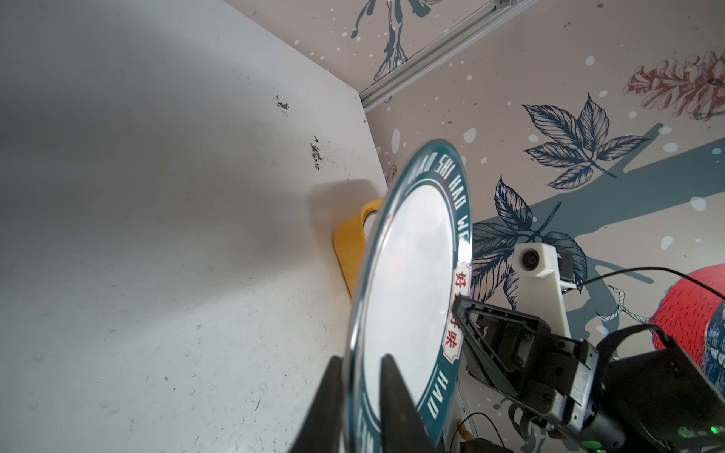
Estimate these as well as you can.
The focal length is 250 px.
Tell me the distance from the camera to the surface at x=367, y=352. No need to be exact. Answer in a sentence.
From the lens, the surface at x=367, y=352 is about 126 mm away.
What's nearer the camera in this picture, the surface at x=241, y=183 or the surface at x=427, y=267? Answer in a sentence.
Between the surface at x=241, y=183 and the surface at x=427, y=267, the one that comes first in depth is the surface at x=427, y=267.
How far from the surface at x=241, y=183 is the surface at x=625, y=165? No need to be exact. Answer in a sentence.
The straight-line distance between the surface at x=625, y=165 and the surface at x=241, y=183 is 696 mm.
